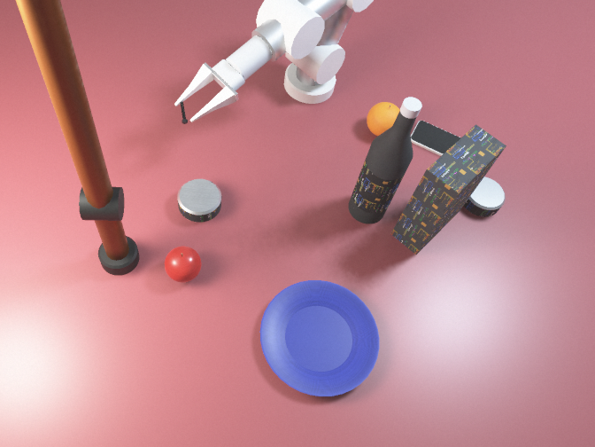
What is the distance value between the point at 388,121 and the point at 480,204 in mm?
257

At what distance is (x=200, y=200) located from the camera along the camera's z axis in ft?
3.337

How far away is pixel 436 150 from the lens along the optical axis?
1199 mm

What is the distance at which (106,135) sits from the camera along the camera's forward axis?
1.113 metres

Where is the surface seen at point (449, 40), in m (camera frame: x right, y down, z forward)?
(0.399, -0.480, 1.420)

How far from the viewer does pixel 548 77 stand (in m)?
1.391

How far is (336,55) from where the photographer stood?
1.151 meters

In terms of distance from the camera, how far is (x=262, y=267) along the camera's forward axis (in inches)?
39.36

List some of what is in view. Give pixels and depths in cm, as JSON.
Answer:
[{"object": "can", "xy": [486, 199], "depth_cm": 111.1}, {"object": "box", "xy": [446, 188], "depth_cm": 89.0}, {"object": "bottle", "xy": [384, 167], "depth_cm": 92.9}]

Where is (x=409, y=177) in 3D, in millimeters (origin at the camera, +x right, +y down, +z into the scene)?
(241, -98, 1159)

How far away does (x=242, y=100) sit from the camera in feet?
3.983

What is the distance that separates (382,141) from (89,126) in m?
0.481

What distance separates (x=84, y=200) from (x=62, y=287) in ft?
0.745

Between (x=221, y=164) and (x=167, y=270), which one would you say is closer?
(x=167, y=270)

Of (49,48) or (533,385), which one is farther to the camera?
(533,385)

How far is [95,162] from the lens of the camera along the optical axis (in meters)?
0.705

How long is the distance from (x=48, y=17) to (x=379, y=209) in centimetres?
68.6

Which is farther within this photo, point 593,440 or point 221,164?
point 221,164
